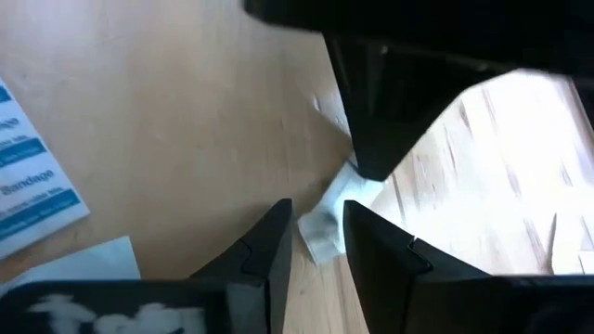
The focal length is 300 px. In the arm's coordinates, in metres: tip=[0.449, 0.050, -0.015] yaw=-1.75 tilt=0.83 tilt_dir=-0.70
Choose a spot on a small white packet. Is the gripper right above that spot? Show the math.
Small white packet: at (325, 223)
Spot straight below the gripper: (325, 217)
Gap right in the picture ≈ -0.002 m
Gap up in the picture ≈ -0.002 m
Picture right, in the arm's axes = (cos(yaw), sin(yaw)) = (cos(-1.75), sin(-1.75)) = (-0.178, -0.984)
Picture up, in the arm's axes = (-sin(yaw), cos(yaw)) = (0.984, -0.178)
Move = gap right × picture right + gap up × picture up = -0.002 × (-0.178, -0.984) + (-0.002) × (0.984, -0.178) = (-0.002, 0.002) m
New position = tip + move = (0.449, 0.050) + (-0.002, 0.002) = (0.447, 0.052) m
Length of the move = √((-0.002)² + 0.002²) = 0.003 m
Lined up (within 0.02 m)? 0.003 < 0.02, so yes
